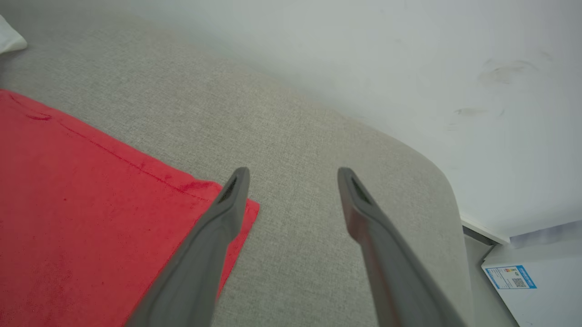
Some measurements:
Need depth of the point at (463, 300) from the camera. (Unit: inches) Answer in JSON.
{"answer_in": 9.4}

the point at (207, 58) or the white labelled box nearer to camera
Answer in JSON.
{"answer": "point at (207, 58)"}

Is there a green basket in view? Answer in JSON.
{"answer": false}

